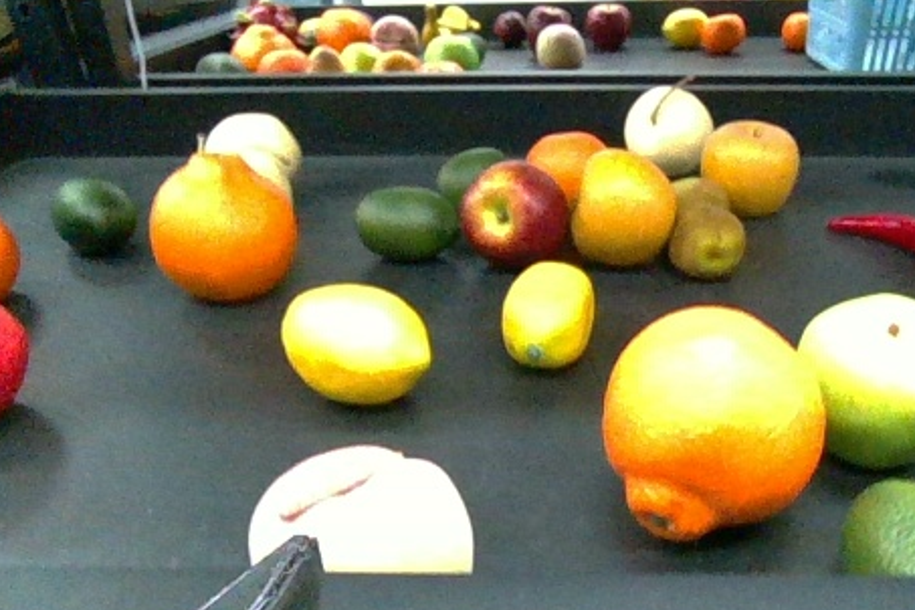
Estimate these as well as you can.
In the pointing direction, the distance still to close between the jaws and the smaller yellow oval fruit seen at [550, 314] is 35.2 centimeters.
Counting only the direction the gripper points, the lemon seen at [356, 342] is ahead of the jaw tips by 30.3 centimeters.
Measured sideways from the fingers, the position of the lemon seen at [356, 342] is 12.6 centimeters left.
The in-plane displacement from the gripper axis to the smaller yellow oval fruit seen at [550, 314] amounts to 2.5 centimeters left and 12.8 centimeters down.
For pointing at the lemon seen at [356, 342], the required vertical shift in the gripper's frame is down.
